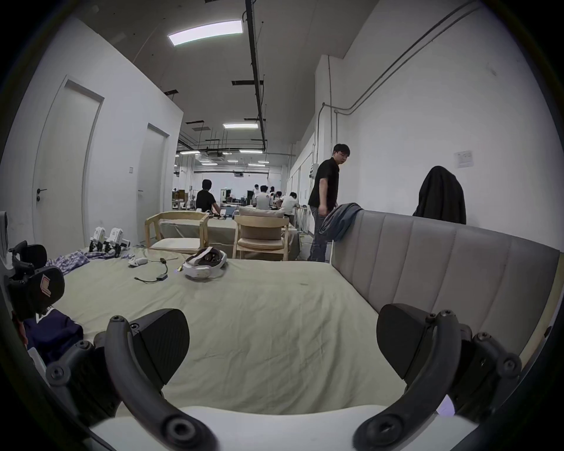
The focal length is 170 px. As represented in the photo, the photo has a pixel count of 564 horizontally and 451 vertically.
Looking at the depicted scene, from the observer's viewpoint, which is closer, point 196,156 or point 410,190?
point 410,190

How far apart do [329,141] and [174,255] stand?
377.9cm

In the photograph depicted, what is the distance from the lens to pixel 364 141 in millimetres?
2767

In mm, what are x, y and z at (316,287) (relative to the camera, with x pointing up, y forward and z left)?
(-286, 737, -161)

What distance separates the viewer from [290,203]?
4.756m

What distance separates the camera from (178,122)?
3037mm

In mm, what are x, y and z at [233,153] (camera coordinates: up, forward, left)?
(3161, 6606, 2115)

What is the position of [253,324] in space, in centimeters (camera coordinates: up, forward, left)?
(-30.8, 46.0, 8.8)

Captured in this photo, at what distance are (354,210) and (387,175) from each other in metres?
2.012

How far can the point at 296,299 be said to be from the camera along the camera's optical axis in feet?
2.058

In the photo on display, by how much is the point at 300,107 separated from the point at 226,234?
5.887m

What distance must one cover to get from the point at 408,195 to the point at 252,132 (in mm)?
6767

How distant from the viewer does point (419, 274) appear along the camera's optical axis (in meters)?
0.356

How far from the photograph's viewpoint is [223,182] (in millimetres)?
6572

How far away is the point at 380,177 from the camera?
235.4cm

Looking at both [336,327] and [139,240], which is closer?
[336,327]

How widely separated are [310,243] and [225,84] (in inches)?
230.89

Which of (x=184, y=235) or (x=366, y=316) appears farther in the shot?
(x=184, y=235)

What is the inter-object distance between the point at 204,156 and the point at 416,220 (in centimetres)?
780.6

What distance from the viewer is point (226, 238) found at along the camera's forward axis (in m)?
2.010

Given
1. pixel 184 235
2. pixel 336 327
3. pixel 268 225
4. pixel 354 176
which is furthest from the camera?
pixel 354 176

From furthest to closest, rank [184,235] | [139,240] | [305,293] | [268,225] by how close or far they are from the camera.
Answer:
[139,240] > [184,235] > [268,225] > [305,293]

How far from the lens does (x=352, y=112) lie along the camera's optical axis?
10.076 feet
